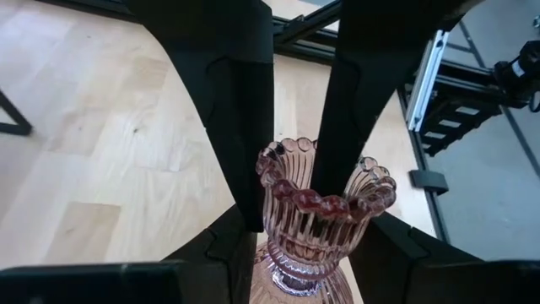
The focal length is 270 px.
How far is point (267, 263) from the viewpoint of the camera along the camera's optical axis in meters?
0.091

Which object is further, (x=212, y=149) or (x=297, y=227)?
(x=212, y=149)

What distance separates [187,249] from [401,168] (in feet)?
1.186

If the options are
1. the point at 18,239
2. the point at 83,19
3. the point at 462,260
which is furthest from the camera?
the point at 83,19

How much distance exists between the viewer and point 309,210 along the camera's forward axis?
67 millimetres

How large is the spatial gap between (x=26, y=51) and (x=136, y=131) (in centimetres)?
16.5

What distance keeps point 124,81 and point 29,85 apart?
9.5 cm

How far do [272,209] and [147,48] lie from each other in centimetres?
36.4

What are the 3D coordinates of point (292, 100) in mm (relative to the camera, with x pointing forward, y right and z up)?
(378, 28, 76)

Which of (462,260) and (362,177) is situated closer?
(462,260)

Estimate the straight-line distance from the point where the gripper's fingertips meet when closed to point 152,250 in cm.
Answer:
20.2

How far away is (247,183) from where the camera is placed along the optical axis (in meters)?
0.078

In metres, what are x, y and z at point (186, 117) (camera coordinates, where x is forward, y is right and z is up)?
(0.326, -0.103, 0.044)

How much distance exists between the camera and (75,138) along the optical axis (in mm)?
284

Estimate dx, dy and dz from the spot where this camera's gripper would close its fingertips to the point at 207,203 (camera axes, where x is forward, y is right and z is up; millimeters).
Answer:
(177, -77, -32)

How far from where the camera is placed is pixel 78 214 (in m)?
0.253

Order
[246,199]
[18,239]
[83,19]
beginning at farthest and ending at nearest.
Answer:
1. [83,19]
2. [18,239]
3. [246,199]

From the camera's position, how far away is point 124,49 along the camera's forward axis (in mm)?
350

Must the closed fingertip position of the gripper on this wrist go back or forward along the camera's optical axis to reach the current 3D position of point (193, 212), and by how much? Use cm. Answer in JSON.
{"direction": "forward", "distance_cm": 16.9}

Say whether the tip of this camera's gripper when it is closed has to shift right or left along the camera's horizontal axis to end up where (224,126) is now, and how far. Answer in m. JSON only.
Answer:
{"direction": "left", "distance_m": 0.022}

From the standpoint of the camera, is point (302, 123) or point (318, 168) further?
point (302, 123)

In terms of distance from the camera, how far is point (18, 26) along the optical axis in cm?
32.8

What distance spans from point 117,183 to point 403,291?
28.2cm

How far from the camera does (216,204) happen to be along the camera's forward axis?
28.8 centimetres

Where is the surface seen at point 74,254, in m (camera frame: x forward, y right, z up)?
(0.238, -0.174, -0.088)

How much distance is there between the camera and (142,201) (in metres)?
0.271

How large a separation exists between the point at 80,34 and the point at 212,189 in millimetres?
267
